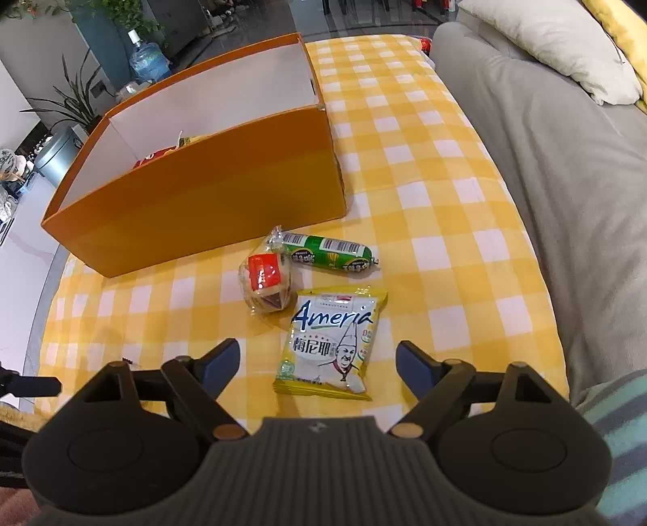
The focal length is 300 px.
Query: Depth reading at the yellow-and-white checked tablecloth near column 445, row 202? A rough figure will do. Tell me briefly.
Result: 26 centimeters.
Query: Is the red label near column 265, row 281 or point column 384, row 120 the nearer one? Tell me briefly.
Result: That would be the red label near column 265, row 281.
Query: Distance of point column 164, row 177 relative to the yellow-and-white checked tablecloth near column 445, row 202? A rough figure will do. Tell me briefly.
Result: Just about 24 centimeters.
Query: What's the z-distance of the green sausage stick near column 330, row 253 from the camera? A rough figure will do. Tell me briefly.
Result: About 23 centimeters.
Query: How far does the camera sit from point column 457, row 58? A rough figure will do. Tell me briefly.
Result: Depth: 54 centimeters.
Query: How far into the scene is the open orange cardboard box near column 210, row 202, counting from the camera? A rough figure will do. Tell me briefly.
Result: It's about 23 centimeters away.
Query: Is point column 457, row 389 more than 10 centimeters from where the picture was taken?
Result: No.
